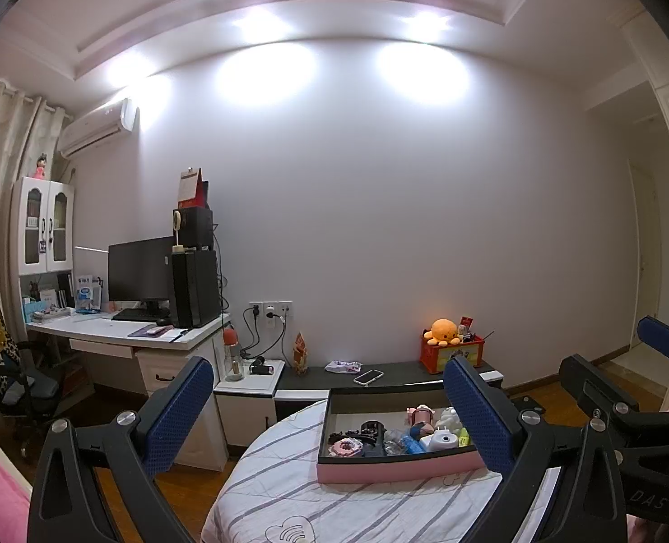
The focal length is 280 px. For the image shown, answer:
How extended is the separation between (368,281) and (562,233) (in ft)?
5.053

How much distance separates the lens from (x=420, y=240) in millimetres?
1506

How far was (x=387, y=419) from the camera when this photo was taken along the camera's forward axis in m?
0.514

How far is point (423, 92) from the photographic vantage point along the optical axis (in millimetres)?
1441

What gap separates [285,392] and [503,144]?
200.3 centimetres

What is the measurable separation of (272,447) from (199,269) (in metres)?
1.017

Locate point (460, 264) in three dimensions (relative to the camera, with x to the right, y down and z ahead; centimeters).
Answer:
(74.3, -4.1, 152.4)

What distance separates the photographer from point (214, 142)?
1.437 m

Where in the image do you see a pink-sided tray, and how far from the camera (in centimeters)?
[396, 471], 33.1 centimeters

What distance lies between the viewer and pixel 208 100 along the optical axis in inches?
55.63

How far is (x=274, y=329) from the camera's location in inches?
59.50

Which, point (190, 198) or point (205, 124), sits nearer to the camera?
point (190, 198)

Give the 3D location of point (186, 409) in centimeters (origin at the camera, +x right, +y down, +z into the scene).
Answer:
(-5.2, 4.8, 7.9)

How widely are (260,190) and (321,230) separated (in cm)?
40.7

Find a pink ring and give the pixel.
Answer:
[345, 446]

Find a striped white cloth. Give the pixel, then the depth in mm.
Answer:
(333, 513), 272 mm

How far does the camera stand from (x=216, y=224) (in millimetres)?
1447

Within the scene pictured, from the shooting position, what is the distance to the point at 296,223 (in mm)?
1482

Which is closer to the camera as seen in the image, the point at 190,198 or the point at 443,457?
the point at 443,457
